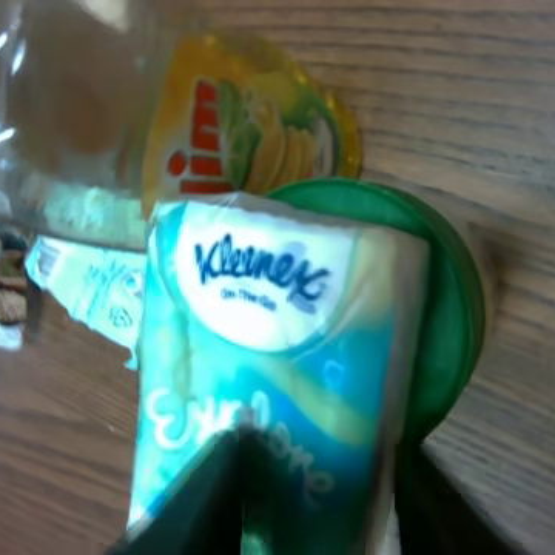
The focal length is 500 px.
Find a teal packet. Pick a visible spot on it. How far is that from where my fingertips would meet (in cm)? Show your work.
Where the fingertips would meet: at (331, 459), depth: about 9.5 cm
Teal packet: at (284, 292), depth: about 8.4 cm
Ahead = object depth - fingertip depth = 8.4 - 9.5 = -1.1 cm
Right of the fingertips: about -0.8 cm
Down from the fingertips: about -3.2 cm
Distance = sqrt(ahead^2 + right^2 + down^2) = sqrt((-1.1)^2 + (-0.8)^2 + (-3.2)^2) = 3.5 cm
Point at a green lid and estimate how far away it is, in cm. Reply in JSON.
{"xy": [349, 199], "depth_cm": 10.7}
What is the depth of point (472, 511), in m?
0.065
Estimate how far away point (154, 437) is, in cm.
9.1
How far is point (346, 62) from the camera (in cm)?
19.4
